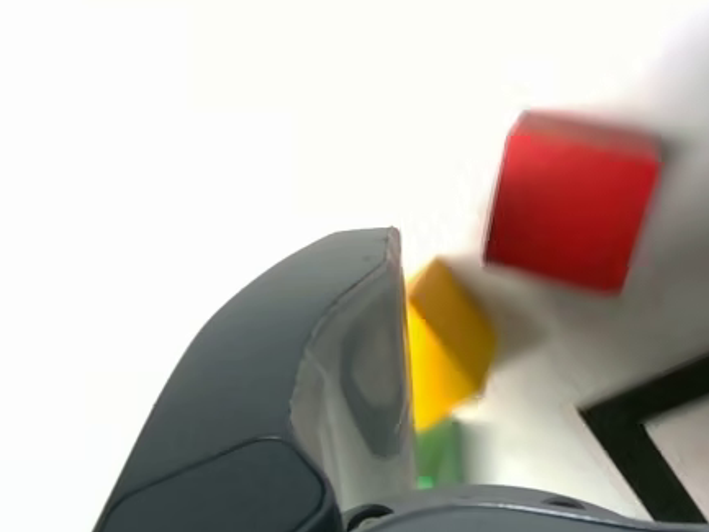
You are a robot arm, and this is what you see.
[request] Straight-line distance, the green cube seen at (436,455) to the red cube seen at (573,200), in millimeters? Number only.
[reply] 119
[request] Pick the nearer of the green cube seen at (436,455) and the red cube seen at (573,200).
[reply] red cube
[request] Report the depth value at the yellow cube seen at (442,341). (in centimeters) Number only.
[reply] 20.3
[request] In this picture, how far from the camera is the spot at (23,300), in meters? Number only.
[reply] 0.311
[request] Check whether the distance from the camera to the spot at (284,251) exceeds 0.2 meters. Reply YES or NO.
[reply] YES
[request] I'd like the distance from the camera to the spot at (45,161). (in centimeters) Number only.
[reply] 27.4
